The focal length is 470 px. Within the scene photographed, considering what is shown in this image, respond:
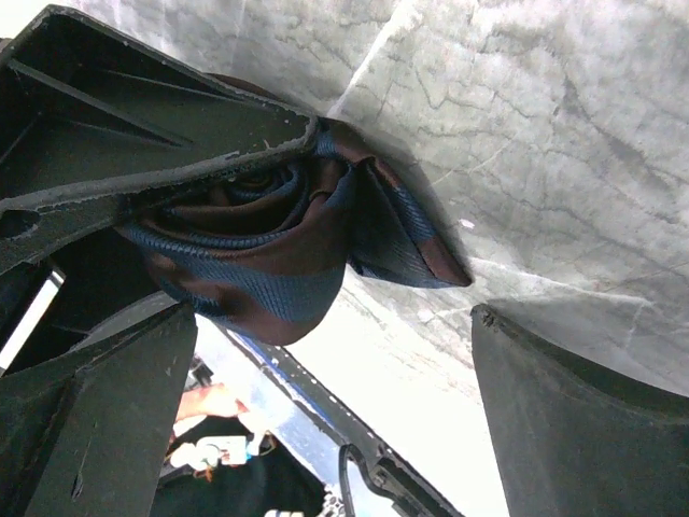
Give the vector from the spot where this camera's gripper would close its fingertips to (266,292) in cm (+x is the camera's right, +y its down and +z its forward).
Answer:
(-1.7, -0.9, -2.1)

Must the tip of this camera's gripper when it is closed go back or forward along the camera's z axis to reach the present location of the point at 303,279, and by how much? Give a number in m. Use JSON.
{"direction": "back", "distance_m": 0.021}

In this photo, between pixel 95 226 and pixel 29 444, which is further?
pixel 95 226

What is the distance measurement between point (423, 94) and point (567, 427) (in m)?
0.077

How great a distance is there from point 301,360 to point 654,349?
0.271m

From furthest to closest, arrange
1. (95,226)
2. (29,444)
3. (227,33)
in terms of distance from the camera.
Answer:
(227,33)
(95,226)
(29,444)

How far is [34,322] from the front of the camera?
15.8cm

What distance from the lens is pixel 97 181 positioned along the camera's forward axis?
0.113 meters

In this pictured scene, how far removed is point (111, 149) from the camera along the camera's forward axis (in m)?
0.126

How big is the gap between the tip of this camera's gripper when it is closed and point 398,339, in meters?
0.067

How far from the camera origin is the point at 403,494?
1.160ft

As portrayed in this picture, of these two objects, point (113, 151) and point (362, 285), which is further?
point (362, 285)

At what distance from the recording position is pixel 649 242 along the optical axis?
0.093 meters

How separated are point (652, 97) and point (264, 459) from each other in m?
1.026

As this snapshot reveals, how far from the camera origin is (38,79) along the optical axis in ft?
0.396

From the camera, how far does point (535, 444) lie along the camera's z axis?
0.096m

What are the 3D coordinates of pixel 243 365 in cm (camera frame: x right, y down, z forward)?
(-11.6, 12.4, 54.1)

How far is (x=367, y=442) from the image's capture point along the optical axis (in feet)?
1.194

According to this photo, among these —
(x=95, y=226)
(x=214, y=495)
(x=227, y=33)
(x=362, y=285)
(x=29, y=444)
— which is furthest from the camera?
(x=214, y=495)

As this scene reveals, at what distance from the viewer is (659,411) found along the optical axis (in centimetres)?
6.5

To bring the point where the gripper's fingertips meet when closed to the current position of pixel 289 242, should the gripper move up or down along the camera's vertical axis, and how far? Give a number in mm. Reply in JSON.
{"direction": "up", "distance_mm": 22}

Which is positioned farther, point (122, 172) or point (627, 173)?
point (122, 172)

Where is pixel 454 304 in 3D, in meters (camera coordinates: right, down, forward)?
(0.037, 0.015, 0.158)

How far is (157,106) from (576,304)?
0.127 meters

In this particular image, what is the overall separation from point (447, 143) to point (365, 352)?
0.510 feet

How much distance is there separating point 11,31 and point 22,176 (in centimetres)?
31.4

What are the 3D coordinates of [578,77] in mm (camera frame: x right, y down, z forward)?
(42, -32, 82)
